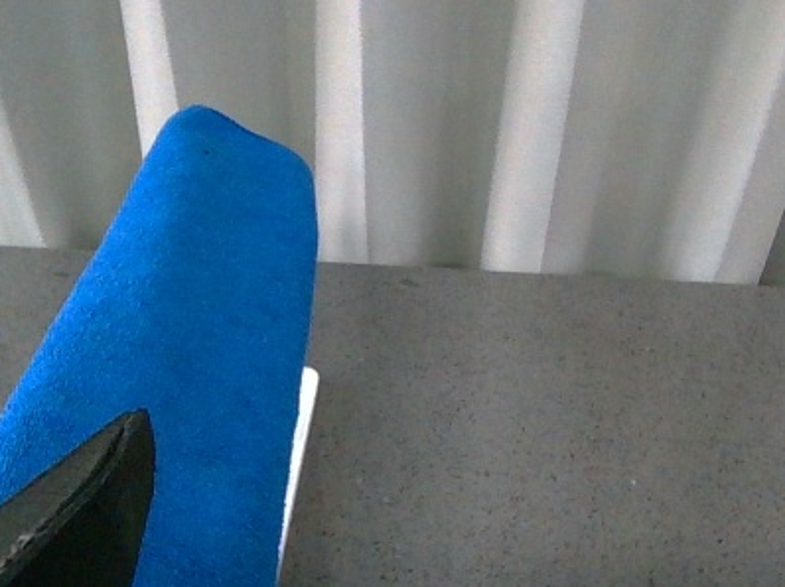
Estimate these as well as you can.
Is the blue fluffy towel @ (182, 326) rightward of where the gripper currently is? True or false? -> false
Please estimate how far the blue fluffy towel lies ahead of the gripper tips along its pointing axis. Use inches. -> 7.3 in
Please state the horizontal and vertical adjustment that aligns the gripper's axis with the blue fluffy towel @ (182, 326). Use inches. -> 3.6 in left, 4.1 in down
